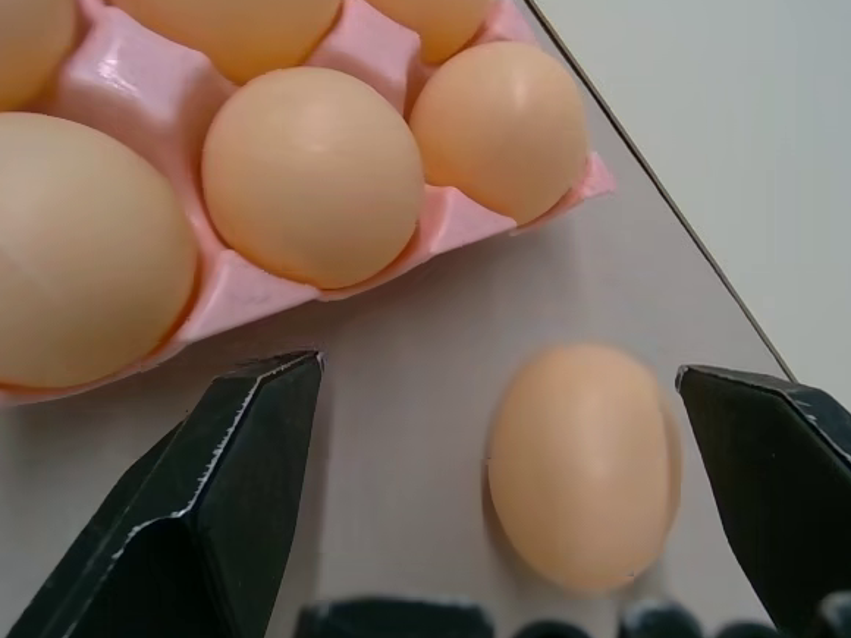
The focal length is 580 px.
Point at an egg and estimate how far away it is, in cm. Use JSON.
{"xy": [584, 448], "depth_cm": 10.2}
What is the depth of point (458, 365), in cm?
12.5
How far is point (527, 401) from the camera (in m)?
0.112
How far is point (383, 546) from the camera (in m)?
0.104
